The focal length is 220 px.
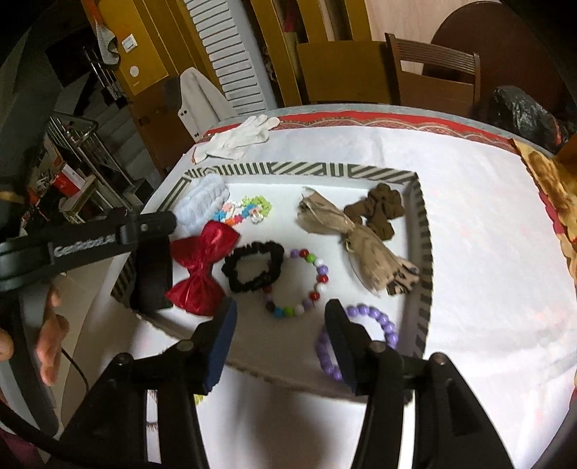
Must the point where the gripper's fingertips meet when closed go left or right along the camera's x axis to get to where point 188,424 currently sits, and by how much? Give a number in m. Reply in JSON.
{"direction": "left", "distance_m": 0.026}

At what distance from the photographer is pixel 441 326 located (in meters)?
0.146

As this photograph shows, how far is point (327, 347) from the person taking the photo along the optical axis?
6.43 inches

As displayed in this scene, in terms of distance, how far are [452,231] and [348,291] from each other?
14.3 cm

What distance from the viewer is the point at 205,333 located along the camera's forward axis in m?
0.086

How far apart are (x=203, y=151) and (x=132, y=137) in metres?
2.434

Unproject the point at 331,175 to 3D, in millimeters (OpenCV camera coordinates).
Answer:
(63, -84, 249)

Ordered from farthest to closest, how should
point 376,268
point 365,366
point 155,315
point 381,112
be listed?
point 381,112 → point 155,315 → point 376,268 → point 365,366

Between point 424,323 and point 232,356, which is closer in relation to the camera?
point 424,323

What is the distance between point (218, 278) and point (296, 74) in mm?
934

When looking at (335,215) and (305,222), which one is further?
(305,222)

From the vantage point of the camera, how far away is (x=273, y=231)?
0.247 meters

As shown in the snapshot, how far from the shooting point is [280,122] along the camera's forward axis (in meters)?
0.408

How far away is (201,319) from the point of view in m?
0.208

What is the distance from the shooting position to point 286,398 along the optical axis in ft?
0.494

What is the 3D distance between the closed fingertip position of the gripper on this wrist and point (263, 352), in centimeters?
7.5

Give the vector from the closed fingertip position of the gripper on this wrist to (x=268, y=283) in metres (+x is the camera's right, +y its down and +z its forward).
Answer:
(-0.011, -0.003, 0.071)

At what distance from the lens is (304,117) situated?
401mm

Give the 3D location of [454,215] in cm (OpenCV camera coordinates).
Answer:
(20.8, -3.7, 19.9)

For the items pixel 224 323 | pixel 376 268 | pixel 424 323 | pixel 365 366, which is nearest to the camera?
pixel 365 366

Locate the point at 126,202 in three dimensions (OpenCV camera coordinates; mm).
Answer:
(-1558, -449, 1843)

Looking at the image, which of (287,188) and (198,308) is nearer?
(198,308)

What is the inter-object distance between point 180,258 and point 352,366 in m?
0.212

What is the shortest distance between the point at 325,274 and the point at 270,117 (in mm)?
402

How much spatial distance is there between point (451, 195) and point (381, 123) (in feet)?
0.667

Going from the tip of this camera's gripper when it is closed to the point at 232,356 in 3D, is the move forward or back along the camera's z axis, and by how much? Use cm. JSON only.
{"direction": "forward", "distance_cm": 5.1}

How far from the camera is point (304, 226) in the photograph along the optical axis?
240 millimetres
